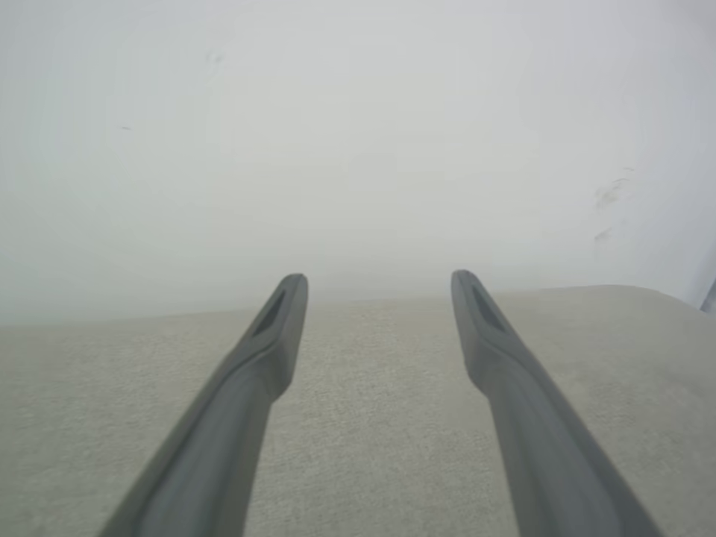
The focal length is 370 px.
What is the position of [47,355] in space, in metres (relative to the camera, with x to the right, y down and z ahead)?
(-0.259, 0.073, 0.324)

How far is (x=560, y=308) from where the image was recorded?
45.0 cm

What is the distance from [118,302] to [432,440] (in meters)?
0.53

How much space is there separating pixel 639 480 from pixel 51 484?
1.205ft

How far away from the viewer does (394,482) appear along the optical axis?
0.745ft

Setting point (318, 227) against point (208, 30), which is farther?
point (318, 227)

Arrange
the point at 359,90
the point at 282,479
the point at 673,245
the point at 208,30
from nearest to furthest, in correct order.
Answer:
the point at 282,479, the point at 208,30, the point at 359,90, the point at 673,245

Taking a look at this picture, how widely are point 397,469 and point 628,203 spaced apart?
77.3 cm

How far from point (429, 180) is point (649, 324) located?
373mm

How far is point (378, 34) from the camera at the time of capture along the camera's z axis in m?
0.48

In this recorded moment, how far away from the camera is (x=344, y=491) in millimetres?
221

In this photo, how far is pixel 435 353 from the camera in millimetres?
345

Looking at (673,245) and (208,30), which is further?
(673,245)

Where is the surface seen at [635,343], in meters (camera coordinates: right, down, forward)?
(0.318, 0.087, 0.385)

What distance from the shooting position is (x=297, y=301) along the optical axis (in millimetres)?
99

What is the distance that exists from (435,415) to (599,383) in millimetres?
168

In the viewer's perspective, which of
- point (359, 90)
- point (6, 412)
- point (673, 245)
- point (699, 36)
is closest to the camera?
point (6, 412)

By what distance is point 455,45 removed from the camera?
0.50m

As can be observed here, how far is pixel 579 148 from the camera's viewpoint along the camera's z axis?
0.62 m

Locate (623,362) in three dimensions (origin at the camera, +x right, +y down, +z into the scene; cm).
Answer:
(27.4, 9.8, 34.7)

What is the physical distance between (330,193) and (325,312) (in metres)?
0.23

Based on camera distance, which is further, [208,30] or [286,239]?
[286,239]

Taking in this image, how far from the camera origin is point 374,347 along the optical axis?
0.35m
